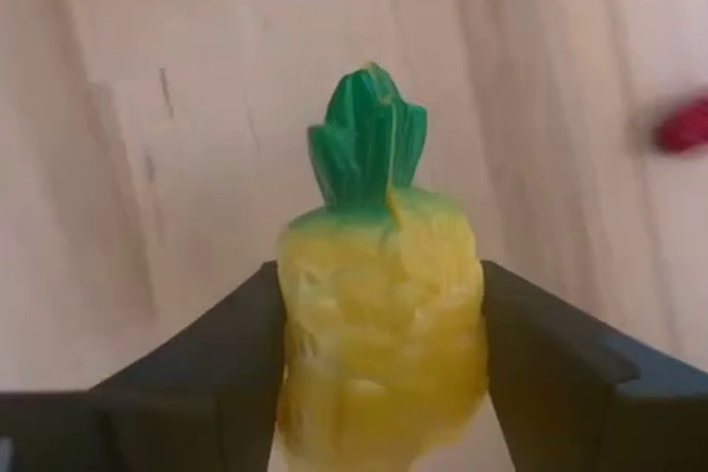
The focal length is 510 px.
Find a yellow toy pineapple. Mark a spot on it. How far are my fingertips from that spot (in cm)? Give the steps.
Where the fingertips would meet: at (384, 278), depth ≈ 10.9 cm
Yellow toy pineapple: at (382, 393), depth ≈ 8.4 cm
Forward = object depth − fingertip depth = 8.4 − 10.9 = -2.5 cm
Right of the fingertips ≈ -0.3 cm
Down from the fingertips ≈ 1.5 cm
Straight-line distance = √(forward² + right² + down²) = √((-2.5)² + (-0.3)² + 1.5²) = 2.9 cm
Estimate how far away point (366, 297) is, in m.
0.084
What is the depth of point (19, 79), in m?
0.149
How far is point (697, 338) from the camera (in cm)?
17.2
